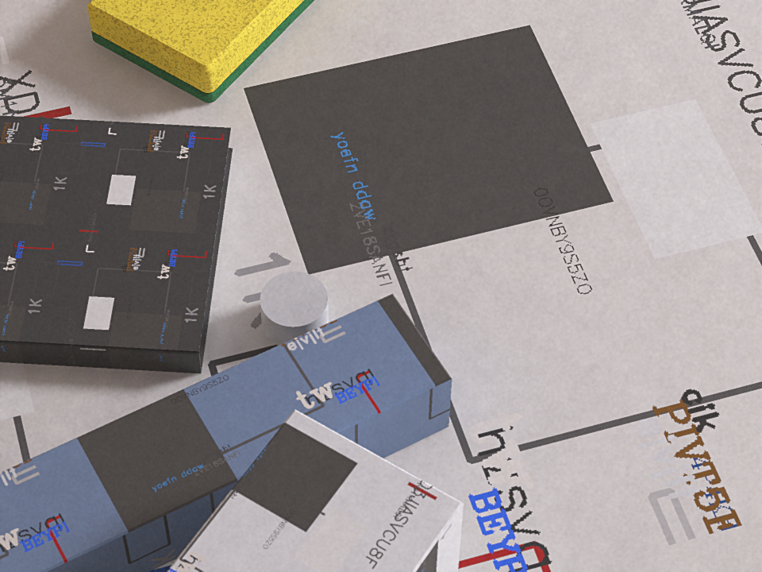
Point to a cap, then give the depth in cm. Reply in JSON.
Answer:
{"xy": [293, 306], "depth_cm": 79.9}

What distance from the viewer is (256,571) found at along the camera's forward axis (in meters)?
0.663

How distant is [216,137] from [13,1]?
0.142m

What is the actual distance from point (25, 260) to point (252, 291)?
0.097 metres

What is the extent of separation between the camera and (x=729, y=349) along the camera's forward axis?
808 mm

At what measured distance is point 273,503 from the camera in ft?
2.225

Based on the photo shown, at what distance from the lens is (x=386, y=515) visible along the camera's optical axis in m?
0.676

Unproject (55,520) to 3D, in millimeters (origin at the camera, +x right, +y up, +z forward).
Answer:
(-121, -87, 716)

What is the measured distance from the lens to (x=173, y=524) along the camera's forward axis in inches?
28.63

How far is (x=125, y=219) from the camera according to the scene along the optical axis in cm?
82.7

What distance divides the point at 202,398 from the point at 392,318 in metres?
0.083

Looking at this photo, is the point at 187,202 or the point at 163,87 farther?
the point at 163,87

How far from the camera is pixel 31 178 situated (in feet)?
2.755

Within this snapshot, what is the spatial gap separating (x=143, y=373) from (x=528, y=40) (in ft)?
0.827

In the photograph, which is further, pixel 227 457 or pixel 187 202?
pixel 187 202

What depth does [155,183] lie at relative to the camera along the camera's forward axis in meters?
0.838

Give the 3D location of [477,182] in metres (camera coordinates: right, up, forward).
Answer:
(0.043, 0.046, 0.859)

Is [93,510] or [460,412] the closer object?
[93,510]
